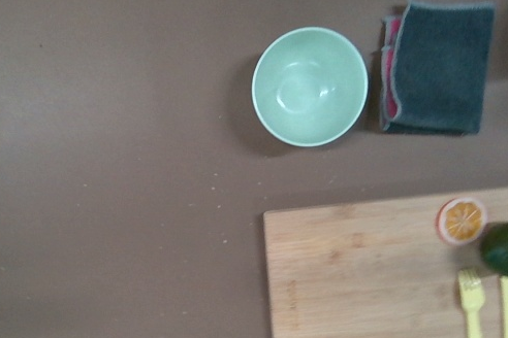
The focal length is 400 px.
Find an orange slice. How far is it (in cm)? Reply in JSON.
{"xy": [462, 216], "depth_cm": 46.7}
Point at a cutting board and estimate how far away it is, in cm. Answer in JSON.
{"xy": [362, 286], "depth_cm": 49.0}
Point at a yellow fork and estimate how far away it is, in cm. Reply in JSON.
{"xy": [473, 297], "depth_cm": 47.8}
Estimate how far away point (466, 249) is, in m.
0.477
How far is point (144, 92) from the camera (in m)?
0.470
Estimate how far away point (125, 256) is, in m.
0.506
